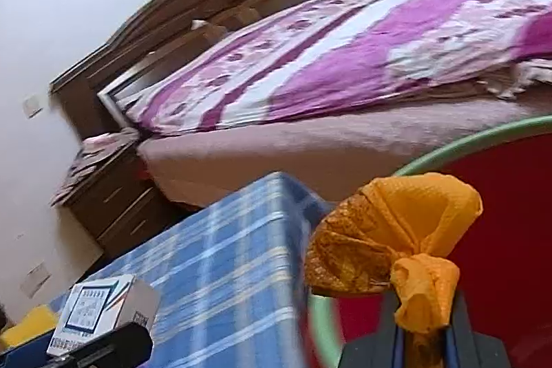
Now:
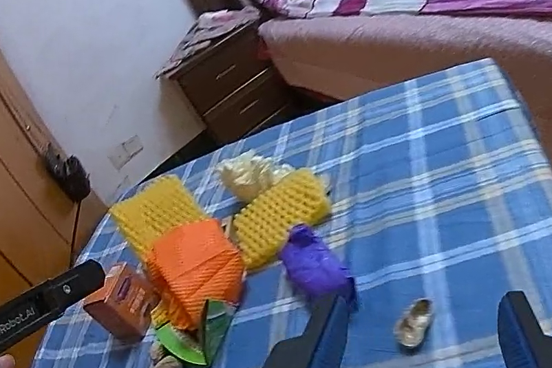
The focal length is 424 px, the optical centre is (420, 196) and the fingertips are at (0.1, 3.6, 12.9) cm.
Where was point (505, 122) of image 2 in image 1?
[265, 233]
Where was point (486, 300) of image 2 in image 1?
out of view
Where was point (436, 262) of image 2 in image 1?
[200, 356]
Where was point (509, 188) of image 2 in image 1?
[255, 292]
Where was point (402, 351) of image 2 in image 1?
out of view
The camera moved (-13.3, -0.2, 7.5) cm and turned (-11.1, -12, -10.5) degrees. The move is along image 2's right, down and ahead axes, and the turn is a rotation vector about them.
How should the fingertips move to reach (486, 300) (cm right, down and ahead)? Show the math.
Match in image 1: out of view, so can't triangulate
Estimated depth ≈ 22.4 cm
Right of the camera ≈ 3.6 cm
Down from the camera ≈ 5.7 cm
From the fingertips = (right, down, depth) - fingertips = (3.6, 5.7, 22.4) - (0.1, 3.6, 12.9) = (3.5, 2.1, 9.5) cm
Between the fingers? no
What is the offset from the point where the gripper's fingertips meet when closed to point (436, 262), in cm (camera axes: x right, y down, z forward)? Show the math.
Match in image 1: (200, 356)
Lens distortion: too large to triangulate
Estimated depth ≈ 25.7 cm
Right of the camera = (x - centre x) * depth / focal length = (436 - 420) * 25.7 / 424 = 1.0 cm
Down from the camera = (y - centre y) * depth / focal length = (262 - 196) * 25.7 / 424 = 4.0 cm
From the fingertips = (right, down, depth) - fingertips = (1.0, 4.0, 25.7) - (0.1, 3.6, 12.9) = (0.9, 0.4, 12.8) cm
Between the fingers? no
